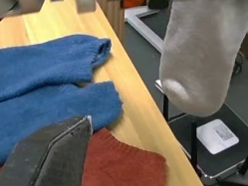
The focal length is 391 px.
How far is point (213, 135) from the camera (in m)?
1.085
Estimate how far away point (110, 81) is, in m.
0.408
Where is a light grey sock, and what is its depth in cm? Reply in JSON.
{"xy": [204, 46], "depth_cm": 27.2}
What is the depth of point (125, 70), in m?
0.451
